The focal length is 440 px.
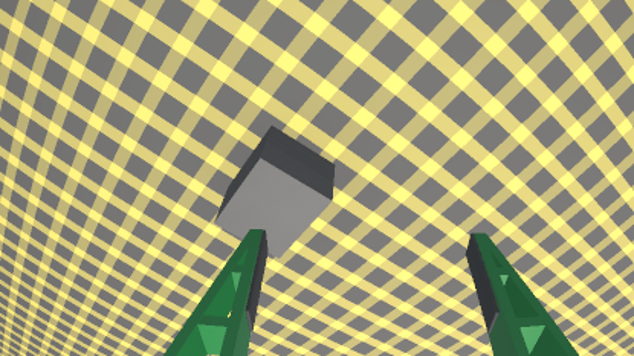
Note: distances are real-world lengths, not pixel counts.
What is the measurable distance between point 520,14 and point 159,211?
0.176 meters

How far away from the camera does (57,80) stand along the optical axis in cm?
16.4

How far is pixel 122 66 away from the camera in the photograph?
0.524ft

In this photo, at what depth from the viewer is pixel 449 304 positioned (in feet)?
0.734

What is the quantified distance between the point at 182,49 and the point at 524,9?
0.410 feet

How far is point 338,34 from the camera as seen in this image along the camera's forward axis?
14.8 cm

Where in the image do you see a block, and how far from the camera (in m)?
(277, 191), 0.158 m

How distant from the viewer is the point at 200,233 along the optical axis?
206mm

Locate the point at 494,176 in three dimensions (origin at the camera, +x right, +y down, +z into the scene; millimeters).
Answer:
(75, -1, 176)

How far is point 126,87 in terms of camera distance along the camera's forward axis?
165 millimetres

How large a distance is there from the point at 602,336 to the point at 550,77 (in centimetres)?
20.0

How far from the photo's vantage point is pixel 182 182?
190 millimetres

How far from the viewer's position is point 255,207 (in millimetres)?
163

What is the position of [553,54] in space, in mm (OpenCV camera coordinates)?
(88, -46, 144)
